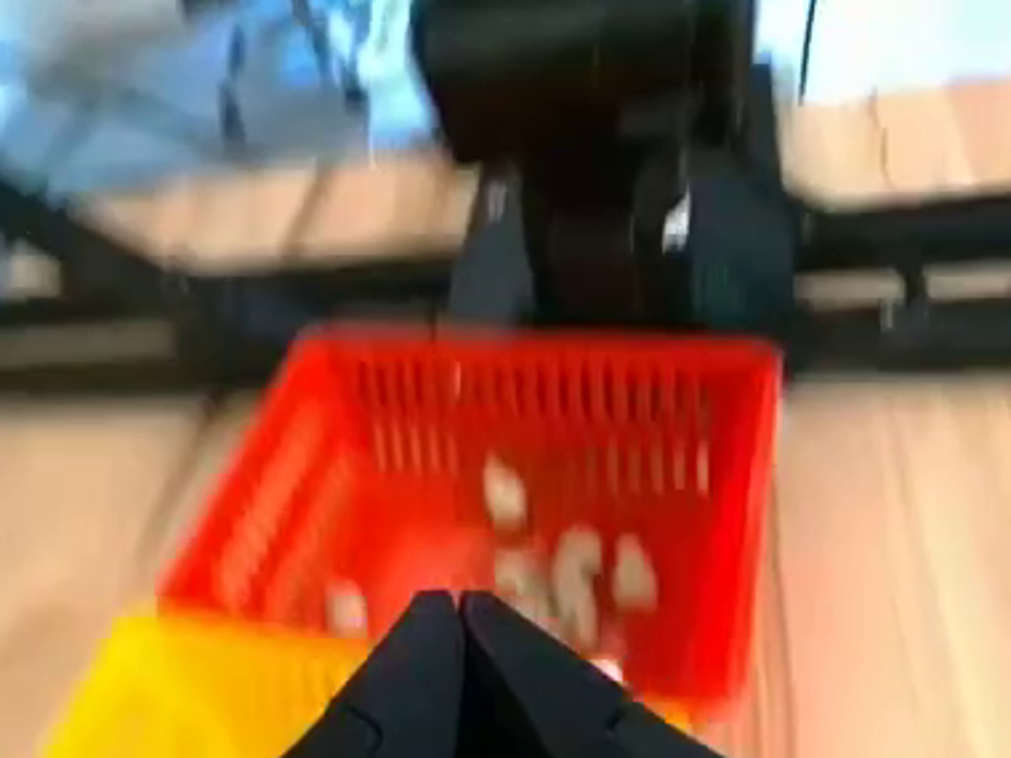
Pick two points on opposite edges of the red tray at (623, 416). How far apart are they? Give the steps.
Real size ≈ 15.0 cm
Edges: (251, 431), (762, 535)
Size in the image = √((762 − 251)² + (535 − 431)²) = 521 px
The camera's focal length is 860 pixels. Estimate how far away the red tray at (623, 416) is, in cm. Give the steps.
Distance from the camera = focal length × real size / size in the image = 860 × 15.0 / 521 = 24.8 cm
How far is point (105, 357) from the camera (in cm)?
39.8
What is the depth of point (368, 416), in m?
0.302
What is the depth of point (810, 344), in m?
0.287
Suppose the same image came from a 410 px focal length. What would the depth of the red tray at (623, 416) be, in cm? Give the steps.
Distance from the camera = focal length × real size / size in the image = 410 × 15.0 / 521 = 11.8 cm
